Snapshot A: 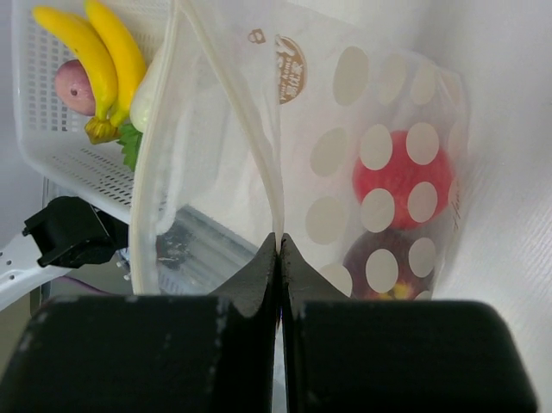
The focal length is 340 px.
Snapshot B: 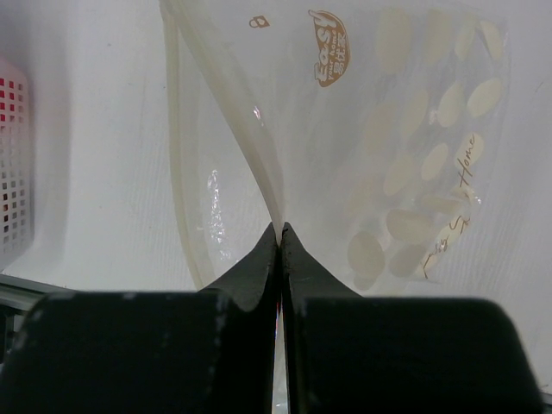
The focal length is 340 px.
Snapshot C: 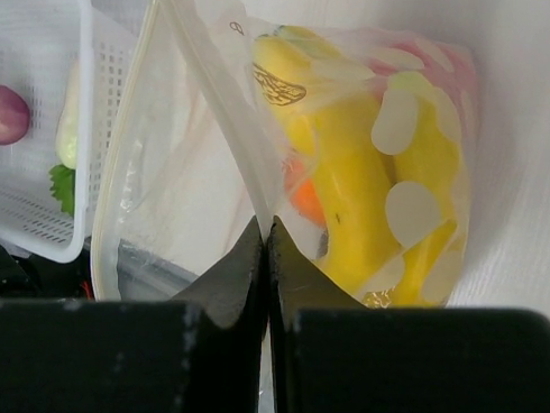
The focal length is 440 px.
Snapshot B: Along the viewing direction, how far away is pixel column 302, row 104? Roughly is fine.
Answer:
Roughly 318 millimetres.
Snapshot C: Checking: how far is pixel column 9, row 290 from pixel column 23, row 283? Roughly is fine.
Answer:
approx 14 millimetres
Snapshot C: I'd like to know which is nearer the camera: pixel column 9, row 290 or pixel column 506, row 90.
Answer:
Pixel column 506, row 90 is in front.
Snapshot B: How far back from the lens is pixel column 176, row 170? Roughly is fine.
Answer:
Roughly 342 millimetres.
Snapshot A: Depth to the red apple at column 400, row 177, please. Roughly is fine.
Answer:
About 231 millimetres from the camera.
